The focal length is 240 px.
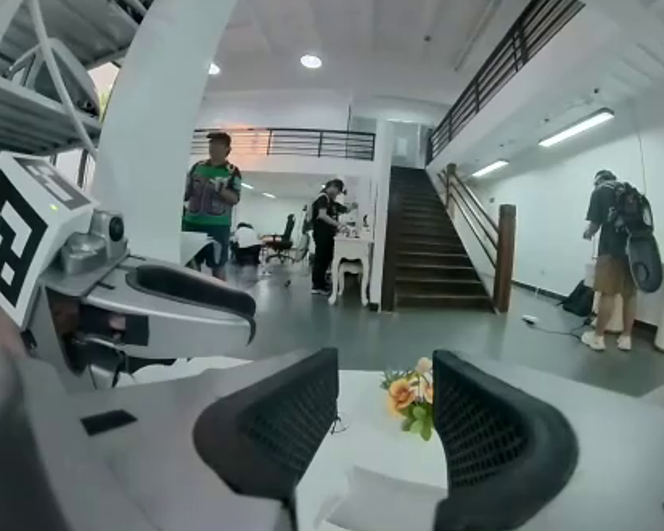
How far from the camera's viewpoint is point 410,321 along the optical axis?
2257 millimetres

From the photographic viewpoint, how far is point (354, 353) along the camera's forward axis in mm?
1733

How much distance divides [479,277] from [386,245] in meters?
1.422

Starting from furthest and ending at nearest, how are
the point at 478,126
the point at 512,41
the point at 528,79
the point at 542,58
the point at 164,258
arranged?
the point at 478,126 > the point at 512,41 > the point at 528,79 > the point at 542,58 > the point at 164,258

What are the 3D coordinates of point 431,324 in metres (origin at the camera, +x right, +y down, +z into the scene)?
(0.916, 0.575, 2.153)

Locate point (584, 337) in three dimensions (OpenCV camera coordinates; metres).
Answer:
(2.080, 0.710, 1.375)

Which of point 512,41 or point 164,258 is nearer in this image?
point 164,258

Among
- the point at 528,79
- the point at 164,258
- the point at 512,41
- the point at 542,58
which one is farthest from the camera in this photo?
the point at 512,41

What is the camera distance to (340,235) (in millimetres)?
2844

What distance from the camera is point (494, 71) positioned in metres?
2.365

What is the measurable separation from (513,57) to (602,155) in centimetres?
169.5

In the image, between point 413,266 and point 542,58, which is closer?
point 542,58

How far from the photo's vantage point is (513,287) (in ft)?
11.361

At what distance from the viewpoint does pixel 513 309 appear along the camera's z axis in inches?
93.55

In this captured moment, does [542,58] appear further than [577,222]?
No

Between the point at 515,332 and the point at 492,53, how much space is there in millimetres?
3827

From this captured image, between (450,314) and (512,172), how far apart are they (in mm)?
3294

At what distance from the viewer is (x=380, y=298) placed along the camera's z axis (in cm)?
251.5

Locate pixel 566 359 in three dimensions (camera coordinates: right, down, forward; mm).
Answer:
(1627, 758, 1218)

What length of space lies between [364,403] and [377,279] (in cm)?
208.5

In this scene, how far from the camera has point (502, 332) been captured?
1.850 m

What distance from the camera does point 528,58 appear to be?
1540 millimetres

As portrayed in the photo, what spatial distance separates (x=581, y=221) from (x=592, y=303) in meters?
1.112
